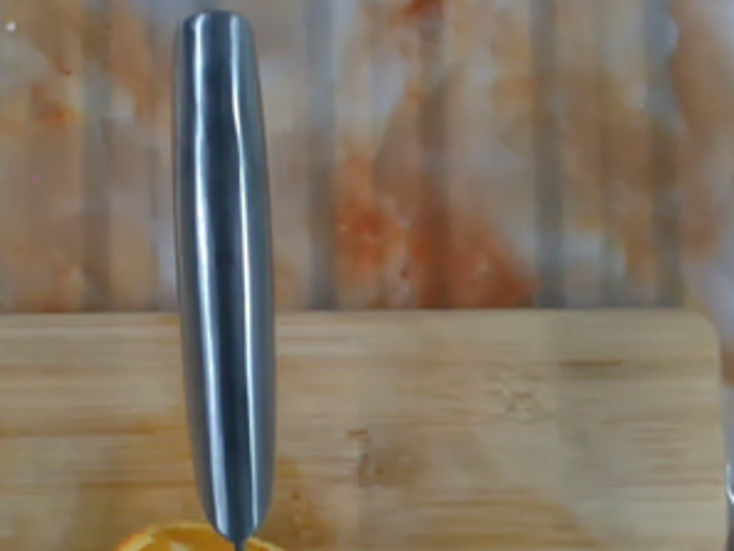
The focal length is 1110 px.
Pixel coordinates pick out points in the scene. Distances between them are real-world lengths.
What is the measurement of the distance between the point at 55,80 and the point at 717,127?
233 millimetres

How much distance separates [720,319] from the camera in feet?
1.31

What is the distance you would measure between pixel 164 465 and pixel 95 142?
11.6 cm

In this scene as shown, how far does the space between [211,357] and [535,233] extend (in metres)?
0.25

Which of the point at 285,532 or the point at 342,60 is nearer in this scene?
the point at 285,532

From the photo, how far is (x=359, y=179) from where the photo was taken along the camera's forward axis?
393mm

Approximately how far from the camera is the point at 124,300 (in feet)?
1.24

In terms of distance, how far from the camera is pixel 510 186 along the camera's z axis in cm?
39.8

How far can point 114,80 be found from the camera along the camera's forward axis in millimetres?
388

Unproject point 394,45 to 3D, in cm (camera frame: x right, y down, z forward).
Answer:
(0.9, -8.1, 40.0)

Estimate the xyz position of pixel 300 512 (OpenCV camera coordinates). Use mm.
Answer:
(-21, 77, 360)

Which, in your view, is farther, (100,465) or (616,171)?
(616,171)

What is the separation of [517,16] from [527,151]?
4.9cm

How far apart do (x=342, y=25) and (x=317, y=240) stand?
77 mm

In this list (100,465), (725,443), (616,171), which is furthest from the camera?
(616,171)

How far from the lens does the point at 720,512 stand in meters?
0.38

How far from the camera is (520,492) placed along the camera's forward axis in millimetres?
368

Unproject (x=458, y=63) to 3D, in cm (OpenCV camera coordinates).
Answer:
(3.2, -7.5, 40.1)

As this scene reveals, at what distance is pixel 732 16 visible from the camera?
0.41 meters

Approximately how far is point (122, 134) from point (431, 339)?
129 mm

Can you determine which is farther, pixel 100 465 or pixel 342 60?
pixel 342 60

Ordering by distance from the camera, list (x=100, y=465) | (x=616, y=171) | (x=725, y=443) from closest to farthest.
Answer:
(x=100, y=465) → (x=725, y=443) → (x=616, y=171)

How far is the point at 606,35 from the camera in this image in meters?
0.41
